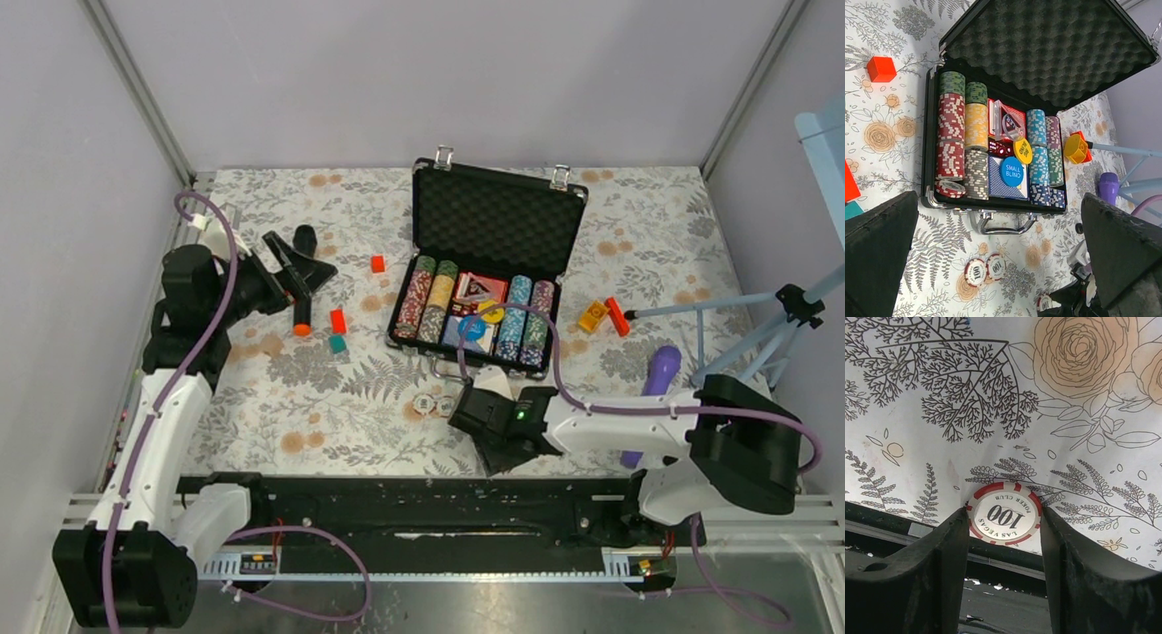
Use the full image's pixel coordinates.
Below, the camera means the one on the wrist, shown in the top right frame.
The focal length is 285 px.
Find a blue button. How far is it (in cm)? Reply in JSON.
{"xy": [1012, 171], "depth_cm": 46.7}
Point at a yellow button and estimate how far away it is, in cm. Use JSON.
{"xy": [1022, 150], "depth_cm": 49.1}
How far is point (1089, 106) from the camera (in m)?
0.786
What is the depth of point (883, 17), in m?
0.401
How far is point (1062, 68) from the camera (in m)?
0.472
